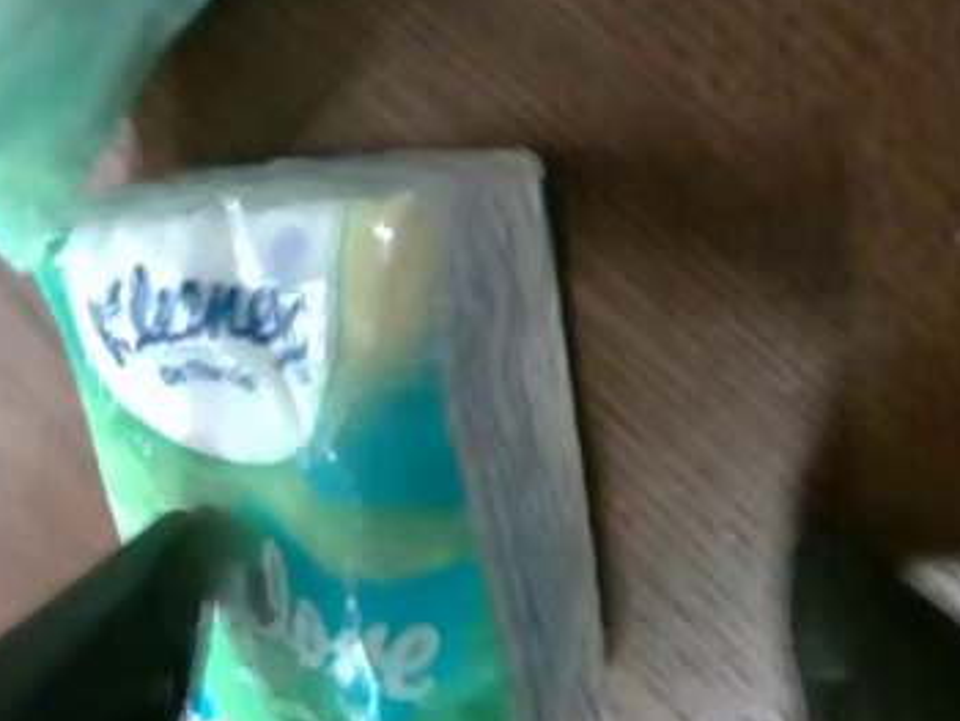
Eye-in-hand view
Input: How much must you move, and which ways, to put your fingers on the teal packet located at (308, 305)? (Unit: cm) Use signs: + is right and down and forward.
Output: (-1.5, -3.3, -0.4)
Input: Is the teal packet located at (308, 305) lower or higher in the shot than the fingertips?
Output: higher
